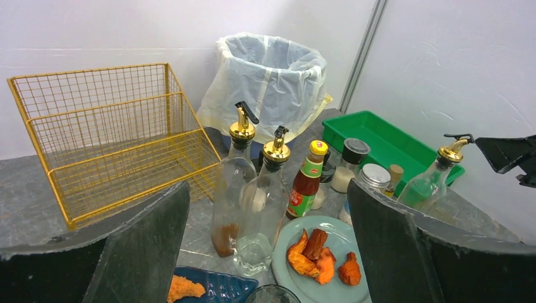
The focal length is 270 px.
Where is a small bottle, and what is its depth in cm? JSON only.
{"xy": [306, 183], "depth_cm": 53.3}
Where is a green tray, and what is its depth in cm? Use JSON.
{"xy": [397, 148], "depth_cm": 92.2}
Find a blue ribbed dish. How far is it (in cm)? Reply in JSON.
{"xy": [229, 288], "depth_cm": 42.6}
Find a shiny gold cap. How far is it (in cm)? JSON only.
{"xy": [276, 151], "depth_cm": 33.8}
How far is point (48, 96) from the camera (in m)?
0.575
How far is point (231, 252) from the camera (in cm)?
49.3
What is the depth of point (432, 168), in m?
0.442
